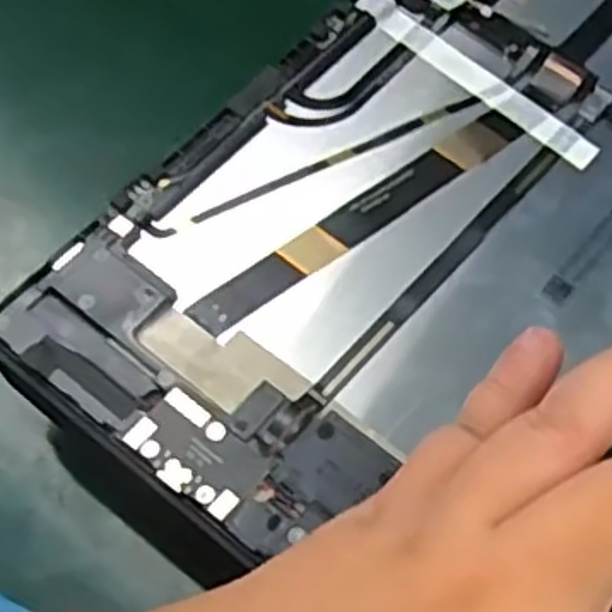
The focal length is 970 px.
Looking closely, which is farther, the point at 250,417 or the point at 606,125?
the point at 606,125

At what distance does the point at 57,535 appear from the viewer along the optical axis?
0.972 feet

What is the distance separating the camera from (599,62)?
32.3 centimetres

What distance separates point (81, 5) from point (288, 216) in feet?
0.50

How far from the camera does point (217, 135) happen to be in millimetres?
308

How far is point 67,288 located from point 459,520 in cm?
14.2

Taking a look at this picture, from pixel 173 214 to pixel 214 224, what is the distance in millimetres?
13

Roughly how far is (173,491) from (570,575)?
0.12 meters

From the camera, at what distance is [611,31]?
33.1 cm

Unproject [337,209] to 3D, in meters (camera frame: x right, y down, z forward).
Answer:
(0.010, -0.028, 0.296)

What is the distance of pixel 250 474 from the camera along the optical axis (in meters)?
0.25

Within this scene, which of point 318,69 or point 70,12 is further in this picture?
point 70,12

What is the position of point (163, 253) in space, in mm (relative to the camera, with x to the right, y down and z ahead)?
(-41, -14, 289)

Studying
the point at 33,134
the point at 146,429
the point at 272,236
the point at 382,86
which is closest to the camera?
the point at 146,429

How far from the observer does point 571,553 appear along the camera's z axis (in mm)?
171

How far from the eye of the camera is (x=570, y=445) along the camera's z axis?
18.4 cm

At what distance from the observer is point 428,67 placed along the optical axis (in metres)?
0.32

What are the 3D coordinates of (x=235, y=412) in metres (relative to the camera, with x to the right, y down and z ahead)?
(-0.019, 0.029, 0.260)

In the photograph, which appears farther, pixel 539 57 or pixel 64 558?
pixel 539 57

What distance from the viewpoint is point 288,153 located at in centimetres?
30.9

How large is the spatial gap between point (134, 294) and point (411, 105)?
4.31 inches

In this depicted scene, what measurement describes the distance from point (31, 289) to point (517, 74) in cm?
16.6

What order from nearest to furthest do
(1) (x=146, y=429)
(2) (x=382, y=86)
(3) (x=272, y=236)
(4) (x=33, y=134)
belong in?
(1) (x=146, y=429) < (3) (x=272, y=236) < (2) (x=382, y=86) < (4) (x=33, y=134)
